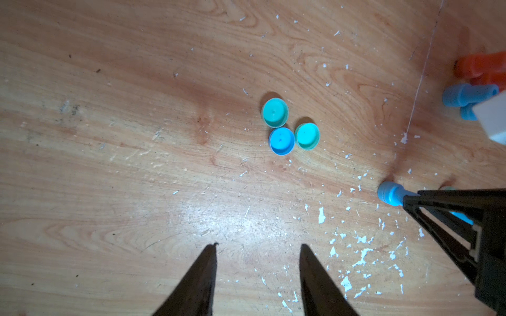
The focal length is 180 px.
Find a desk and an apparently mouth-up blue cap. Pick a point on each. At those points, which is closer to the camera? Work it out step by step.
Desk: pixel (110, 137), depth ≈ 14.9 cm
Apparently mouth-up blue cap: pixel (281, 141), depth ≈ 18.3 cm
Compare the depths: 14.9 < 18.3
Closer to the camera: desk
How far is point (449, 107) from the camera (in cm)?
22.8
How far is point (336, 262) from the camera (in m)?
0.232
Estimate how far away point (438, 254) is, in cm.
28.0
